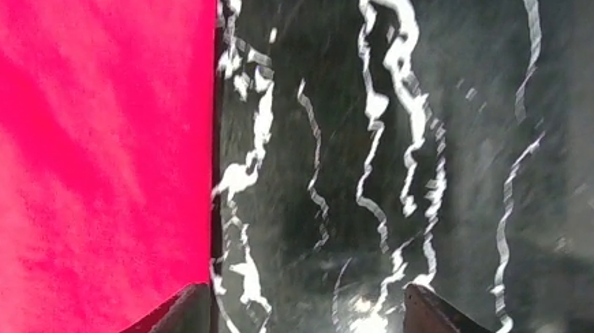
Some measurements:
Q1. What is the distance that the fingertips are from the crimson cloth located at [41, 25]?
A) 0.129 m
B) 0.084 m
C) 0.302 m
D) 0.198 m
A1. A

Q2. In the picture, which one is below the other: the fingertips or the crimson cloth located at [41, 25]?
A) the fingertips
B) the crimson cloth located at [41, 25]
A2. A

